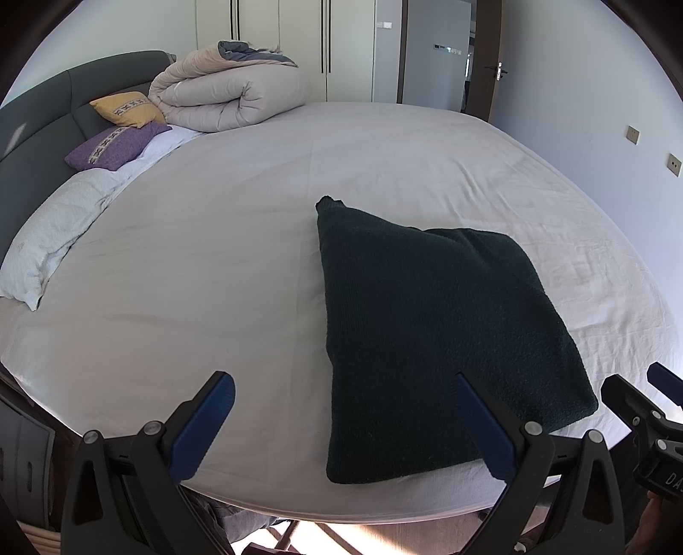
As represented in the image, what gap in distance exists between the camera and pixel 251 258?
0.323 metres

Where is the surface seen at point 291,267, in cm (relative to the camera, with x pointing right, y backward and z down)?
(-6.1, -31.0, -3.3)

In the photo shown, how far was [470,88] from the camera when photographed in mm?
1678

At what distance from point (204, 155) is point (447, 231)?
2.454 feet

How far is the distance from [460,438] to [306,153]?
0.641 metres

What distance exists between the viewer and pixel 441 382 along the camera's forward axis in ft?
0.602

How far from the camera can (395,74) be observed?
181.7cm

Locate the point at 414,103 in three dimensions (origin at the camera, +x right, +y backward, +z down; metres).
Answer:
(0.890, -2.481, -2.335)

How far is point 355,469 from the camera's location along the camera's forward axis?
5.70 inches

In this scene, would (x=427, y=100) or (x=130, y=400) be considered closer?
(x=130, y=400)

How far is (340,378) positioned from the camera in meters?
0.187

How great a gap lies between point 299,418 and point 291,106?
136.1 cm

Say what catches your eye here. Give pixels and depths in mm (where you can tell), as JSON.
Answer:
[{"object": "white pillow", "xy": [56, 230]}, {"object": "rolled beige duvet", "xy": [231, 94], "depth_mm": 787}, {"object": "purple cushion", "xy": [115, 145]}, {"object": "dark green knitted garment", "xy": [431, 341], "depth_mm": 206}, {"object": "yellow cushion", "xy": [128, 109]}, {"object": "white bed sheet", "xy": [214, 264], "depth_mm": 317}]

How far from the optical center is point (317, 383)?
0.217 m

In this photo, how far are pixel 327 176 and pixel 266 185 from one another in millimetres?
124

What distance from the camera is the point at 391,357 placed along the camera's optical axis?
0.648ft

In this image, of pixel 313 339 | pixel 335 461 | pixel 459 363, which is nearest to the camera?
pixel 335 461

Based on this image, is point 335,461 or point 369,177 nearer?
point 335,461
